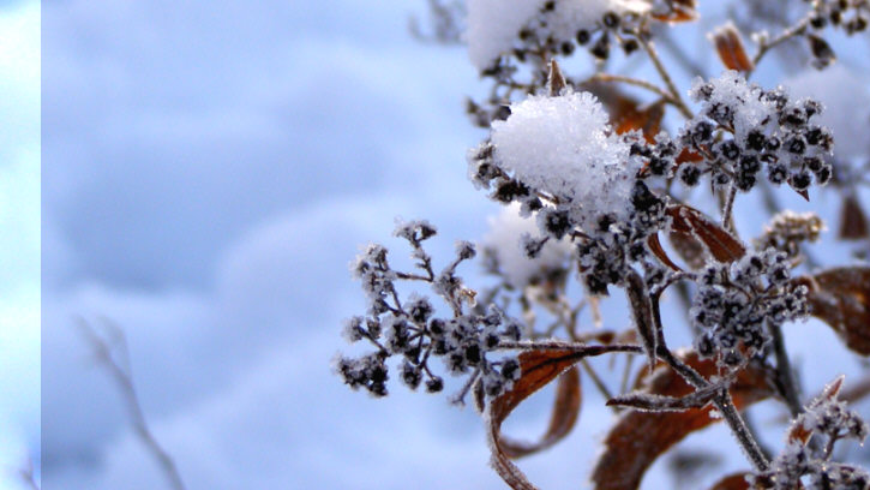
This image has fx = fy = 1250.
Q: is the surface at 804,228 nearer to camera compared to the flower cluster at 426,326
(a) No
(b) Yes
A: a
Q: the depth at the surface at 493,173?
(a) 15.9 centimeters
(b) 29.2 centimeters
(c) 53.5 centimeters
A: a
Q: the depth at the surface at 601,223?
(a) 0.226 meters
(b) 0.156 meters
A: b
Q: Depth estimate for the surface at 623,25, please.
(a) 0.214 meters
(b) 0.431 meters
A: a
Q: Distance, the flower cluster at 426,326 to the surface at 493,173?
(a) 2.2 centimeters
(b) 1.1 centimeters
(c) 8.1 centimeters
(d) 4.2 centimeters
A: a
